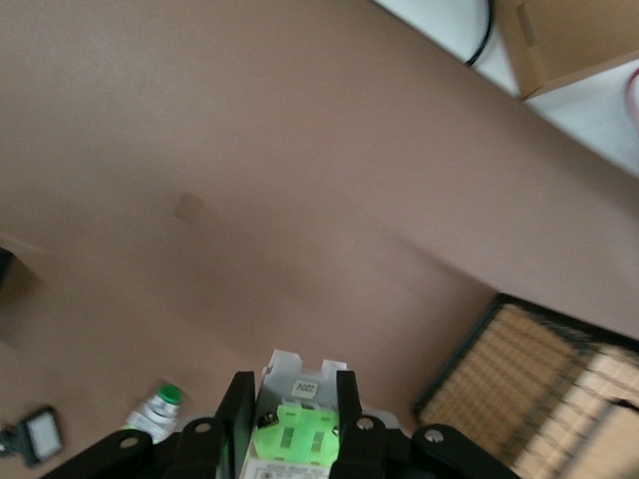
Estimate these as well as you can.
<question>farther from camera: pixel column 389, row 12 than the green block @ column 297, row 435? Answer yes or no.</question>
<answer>yes</answer>
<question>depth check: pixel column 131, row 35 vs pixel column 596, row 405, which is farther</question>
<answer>pixel column 131, row 35</answer>
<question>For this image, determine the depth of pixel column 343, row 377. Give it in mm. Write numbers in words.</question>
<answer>one hundred fifty-one millimetres</answer>
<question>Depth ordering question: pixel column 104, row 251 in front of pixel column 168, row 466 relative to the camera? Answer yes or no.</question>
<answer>no</answer>
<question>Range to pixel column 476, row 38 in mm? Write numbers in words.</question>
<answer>four hundred eight millimetres</answer>
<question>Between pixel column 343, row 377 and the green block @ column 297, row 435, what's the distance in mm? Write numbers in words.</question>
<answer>twenty-eight millimetres</answer>
